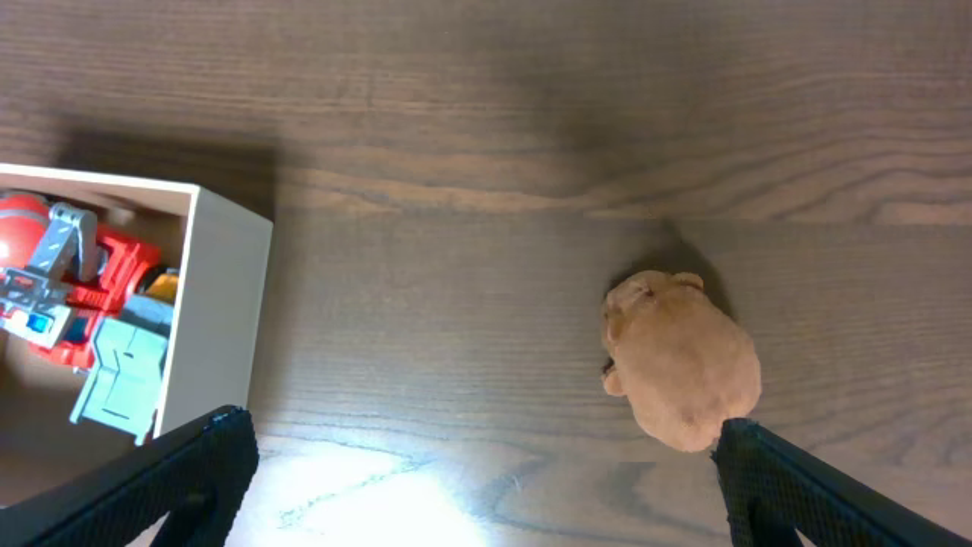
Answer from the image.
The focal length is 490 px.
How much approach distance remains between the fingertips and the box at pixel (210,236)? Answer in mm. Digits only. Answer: 197
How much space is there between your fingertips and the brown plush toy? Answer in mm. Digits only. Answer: 225
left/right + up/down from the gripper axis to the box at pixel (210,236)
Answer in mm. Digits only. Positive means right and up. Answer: [-160, -30]
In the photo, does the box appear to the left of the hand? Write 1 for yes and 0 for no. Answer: 1
